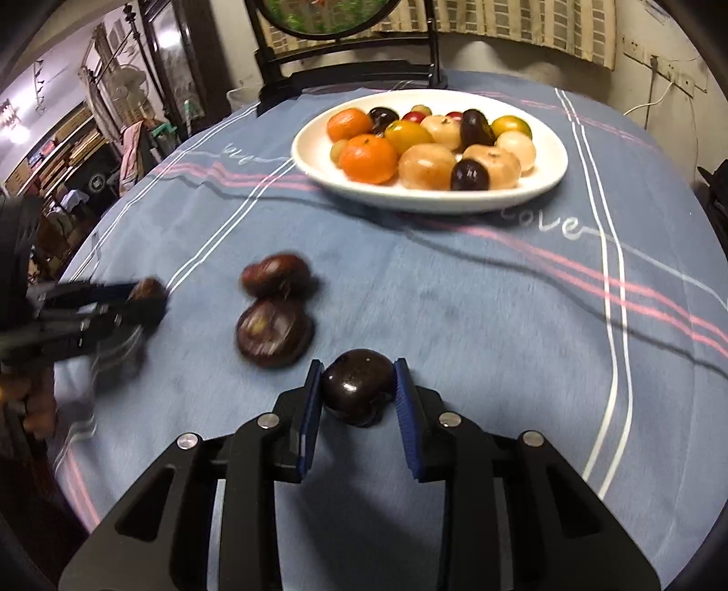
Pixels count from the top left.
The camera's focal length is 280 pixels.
point (370,250) camera distance: 17.8cm
farther from lens, point (135,170) or point (458,251): point (135,170)
point (501,457) range from camera: 6.4cm
depth to point (255,275): 14.5cm
depth of point (188,360): 15.3cm
point (249,313) z distance from camera: 14.6cm
